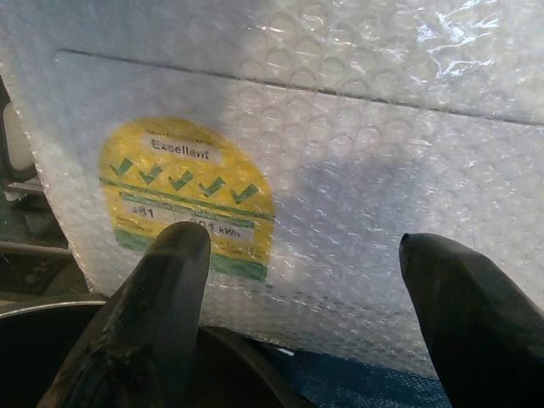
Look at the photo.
distance camera the spot at pixel (x=256, y=218)

about 16.3 centimeters

How far is the spot at pixel (x=59, y=123) from where the picture was taken?

about 15.2 centimeters

Please report the distance between the lens and the spot at pixel (x=154, y=178).

about 15.9 centimeters

Give me the range from the camera to the spot at pixel (x=248, y=61).

about 12.0 centimeters

How far does the spot at pixel (x=495, y=44) lie from the point of view of this shot?

about 10.9 centimeters

Can you tell how far the spot at pixel (x=458, y=228) is from the camera?

about 15.0 centimeters

Tell me the distance from the camera to the spot at pixel (x=440, y=262).

about 7.9 centimeters

